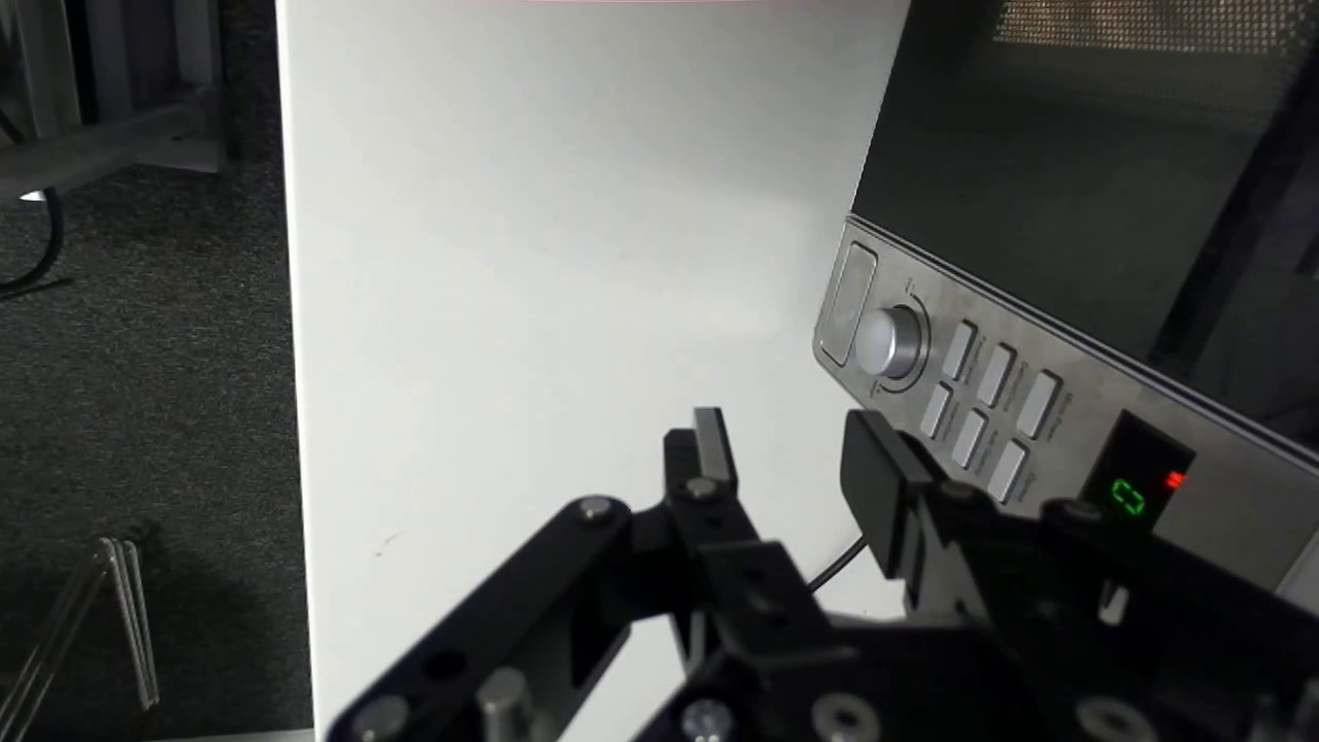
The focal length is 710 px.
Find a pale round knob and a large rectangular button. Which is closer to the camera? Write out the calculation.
Pale round knob: pixel (890, 328), depth ≈ 30.2 cm
Large rectangular button: pixel (973, 426), depth ≈ 26.6 cm
Compare the depths: 26.6 < 30.2
Closer to the camera: large rectangular button
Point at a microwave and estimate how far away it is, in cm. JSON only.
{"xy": [1069, 321], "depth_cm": 23.1}
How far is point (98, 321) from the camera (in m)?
1.201
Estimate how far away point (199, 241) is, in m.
1.174
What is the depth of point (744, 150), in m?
0.349
